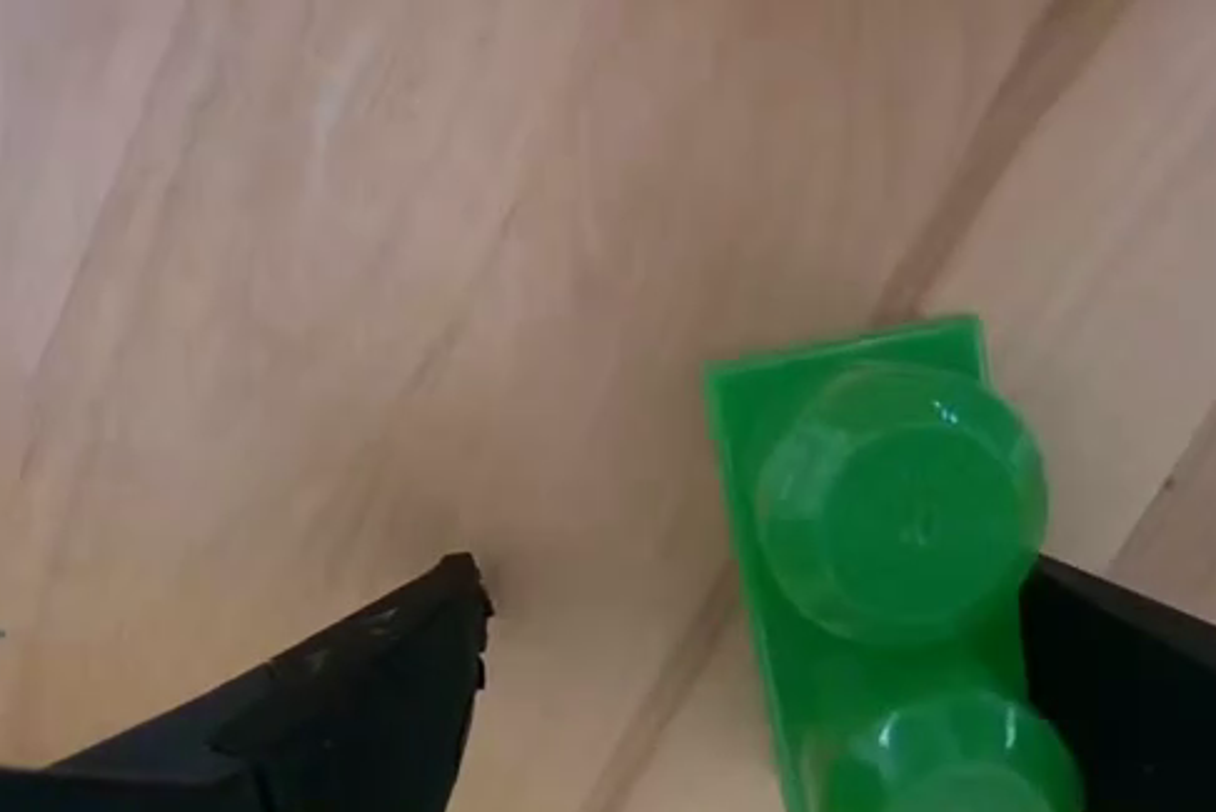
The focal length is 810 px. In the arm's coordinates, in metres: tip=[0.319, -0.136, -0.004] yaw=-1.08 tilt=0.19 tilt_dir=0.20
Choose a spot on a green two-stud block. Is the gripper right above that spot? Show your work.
Green two-stud block: pixel (897, 575)
Spot straight below the gripper: (741, 599)
Gap right in the picture ≈ 0.009 m
Gap up in the picture ≈ 0.013 m
Picture right, in the arm's axes = (cos(yaw), sin(yaw)) = (cos(-1.08), sin(-1.08)) = (0.471, -0.882)
Picture up, in the arm's axes = (-sin(yaw), cos(yaw)) = (0.882, 0.471)
Move = gap right × picture right + gap up × picture up = 0.009 × (0.471, -0.882) + 0.013 × (0.882, 0.471) = (0.016, -0.002) m
Goal = tip + move = (0.319, -0.136) + (0.016, -0.002) = (0.335, -0.138) m
Distance to move = √(0.016² + (-0.002)²) = 0.016 m
Lined up (within 0.02 m)? 0.016 < 0.02, so yes
